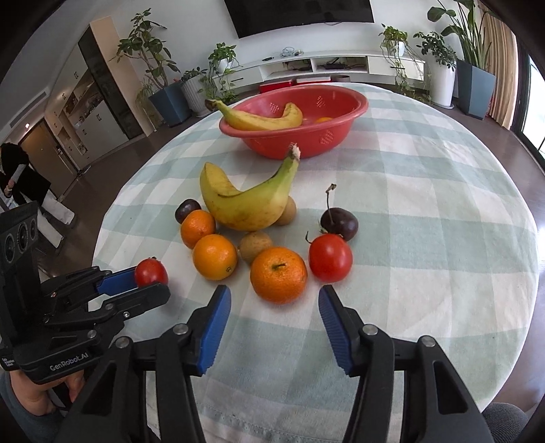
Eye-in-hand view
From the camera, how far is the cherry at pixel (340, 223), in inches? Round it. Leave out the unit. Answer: 6
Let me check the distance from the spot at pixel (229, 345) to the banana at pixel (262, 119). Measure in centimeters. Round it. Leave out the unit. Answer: 23
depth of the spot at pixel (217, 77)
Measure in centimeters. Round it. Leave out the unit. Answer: 162
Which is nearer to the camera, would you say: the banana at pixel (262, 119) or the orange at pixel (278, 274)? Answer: orange
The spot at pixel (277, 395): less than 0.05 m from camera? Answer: Nope.
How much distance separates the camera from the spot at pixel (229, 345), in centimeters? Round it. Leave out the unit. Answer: 13
